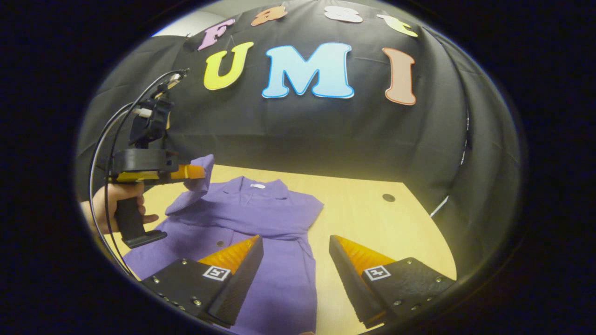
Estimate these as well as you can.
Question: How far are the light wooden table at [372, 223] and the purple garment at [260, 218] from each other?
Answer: 29.0 centimeters

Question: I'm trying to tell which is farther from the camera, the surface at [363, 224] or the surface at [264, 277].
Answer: the surface at [363, 224]

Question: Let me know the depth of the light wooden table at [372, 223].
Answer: 34.4 centimeters

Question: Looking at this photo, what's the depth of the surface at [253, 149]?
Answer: 62.9 centimeters

